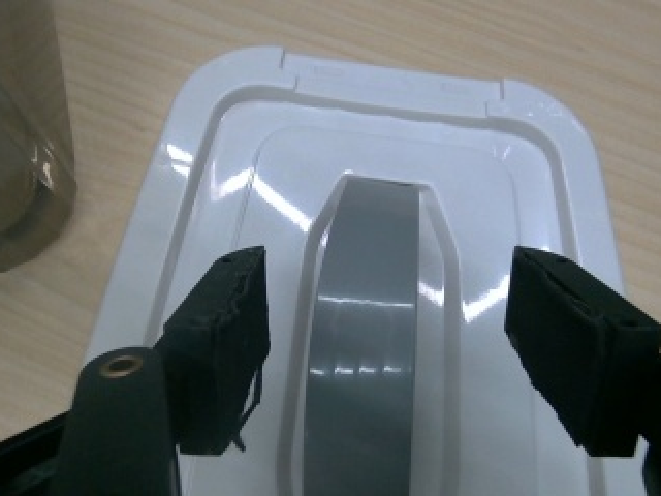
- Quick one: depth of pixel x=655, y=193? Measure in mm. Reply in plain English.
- From where the picture was taken, pixel x=655, y=193 is about 182 millimeters away.
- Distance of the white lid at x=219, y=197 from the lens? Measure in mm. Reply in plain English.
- In camera coordinates, the white lid at x=219, y=197 has a depth of 165 millimeters.
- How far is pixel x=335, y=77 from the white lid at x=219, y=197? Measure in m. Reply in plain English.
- The distance of pixel x=335, y=77 from the white lid at x=219, y=197 is about 0.07 meters.
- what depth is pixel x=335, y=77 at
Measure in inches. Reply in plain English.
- Pixel x=335, y=77 has a depth from the camera of 7 inches.
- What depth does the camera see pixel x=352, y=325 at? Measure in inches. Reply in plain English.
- Relative to the camera, pixel x=352, y=325 sits at a depth of 4 inches.
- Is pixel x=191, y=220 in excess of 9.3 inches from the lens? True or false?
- False.
